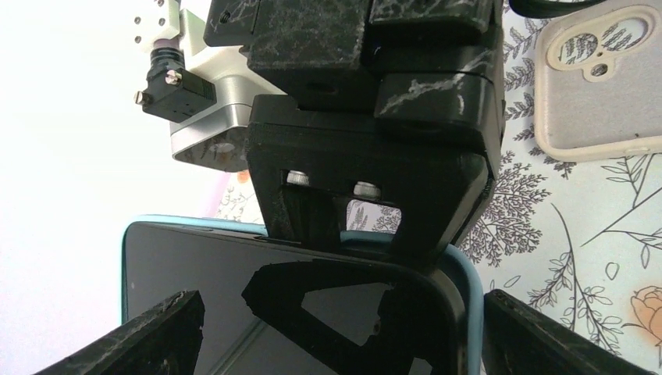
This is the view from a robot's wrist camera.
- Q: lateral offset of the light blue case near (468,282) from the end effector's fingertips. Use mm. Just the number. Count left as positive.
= -33
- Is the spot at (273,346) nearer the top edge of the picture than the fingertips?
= no
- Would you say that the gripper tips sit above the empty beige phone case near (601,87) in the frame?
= no
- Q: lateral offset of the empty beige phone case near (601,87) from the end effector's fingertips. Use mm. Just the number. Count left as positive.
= -121
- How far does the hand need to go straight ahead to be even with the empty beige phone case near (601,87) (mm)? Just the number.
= 89
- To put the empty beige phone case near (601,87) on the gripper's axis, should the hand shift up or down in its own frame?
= up
